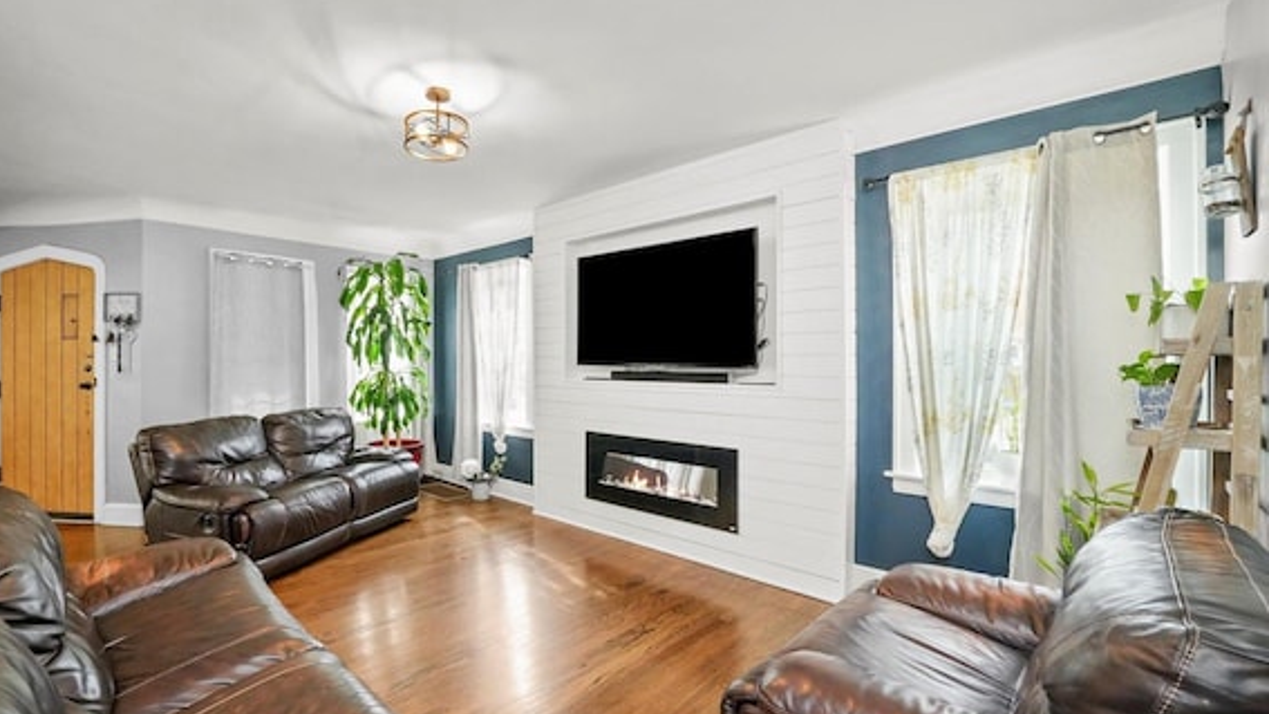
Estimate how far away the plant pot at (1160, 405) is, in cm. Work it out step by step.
Endpoints: (1135, 407), (1203, 404)
Actual span ≈ 22.6 cm
Span in pixels = √((1203 − 1135)² + (407 − 404)²) = 68 px
Focal length ≈ 600 px
Depth = focal length × actual span / span in pixels = 600 × 22.6 / 68 = 199.4 cm
